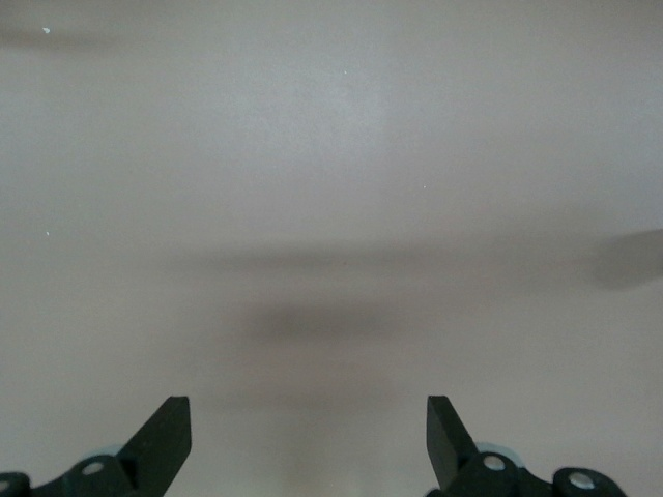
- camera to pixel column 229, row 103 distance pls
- It's about 49.2 centimeters away.
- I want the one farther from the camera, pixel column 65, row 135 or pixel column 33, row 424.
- I think pixel column 33, row 424.
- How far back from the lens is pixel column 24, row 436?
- I'd estimate 59.0 centimeters.
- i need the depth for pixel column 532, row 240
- About 54.9 centimeters.
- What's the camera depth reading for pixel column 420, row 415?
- That's 60.6 centimeters.
